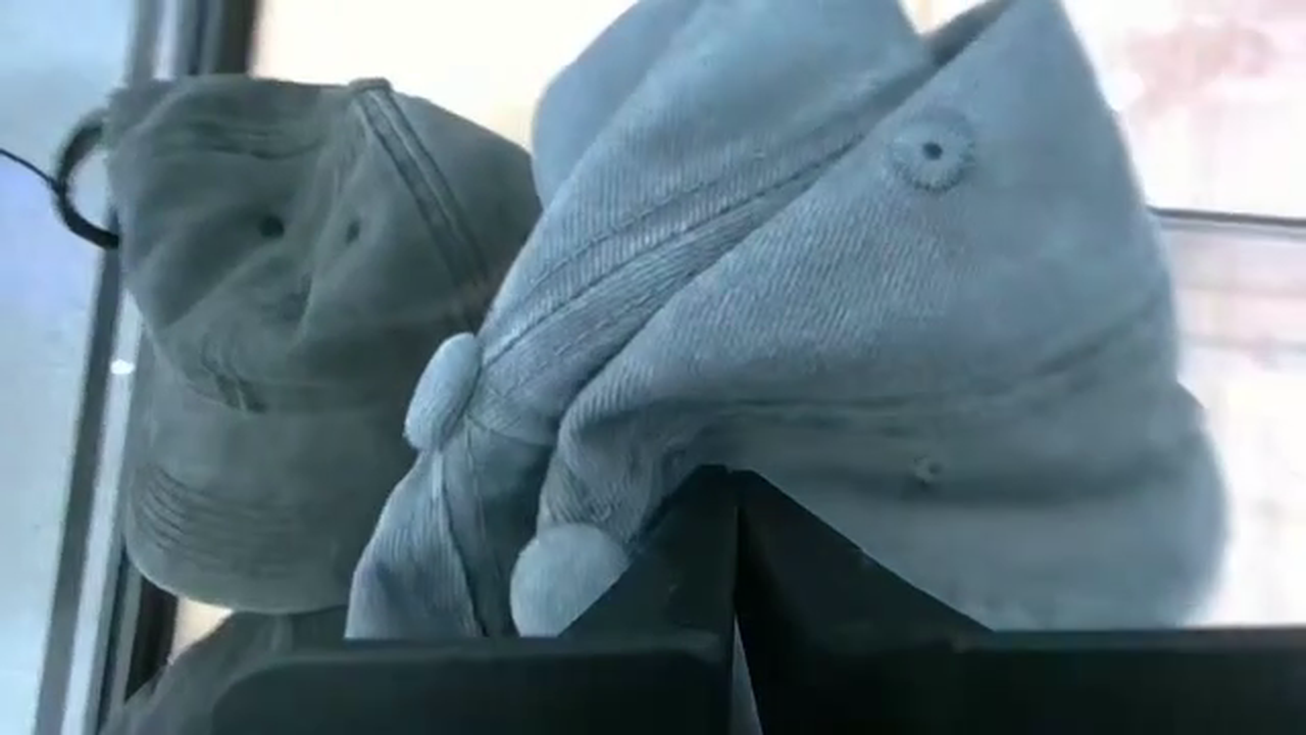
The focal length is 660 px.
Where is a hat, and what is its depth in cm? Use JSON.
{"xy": [329, 207], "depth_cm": 23.3}
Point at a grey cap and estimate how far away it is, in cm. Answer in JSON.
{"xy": [837, 299], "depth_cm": 8.5}
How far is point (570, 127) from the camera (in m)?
0.116
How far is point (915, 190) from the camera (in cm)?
8.3
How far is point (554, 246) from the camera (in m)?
0.100
